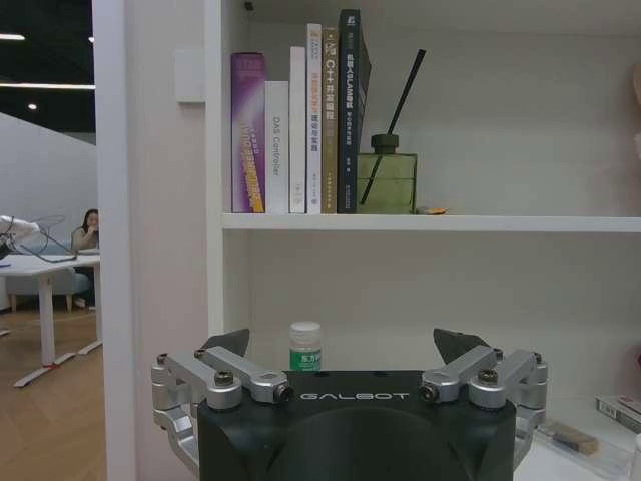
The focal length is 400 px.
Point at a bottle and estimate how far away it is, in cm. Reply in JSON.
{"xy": [303, 333], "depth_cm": 49.2}
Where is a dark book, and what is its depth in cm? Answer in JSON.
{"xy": [355, 67], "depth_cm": 49.8}
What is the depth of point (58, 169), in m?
4.420
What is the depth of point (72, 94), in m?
4.785
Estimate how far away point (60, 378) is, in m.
2.546
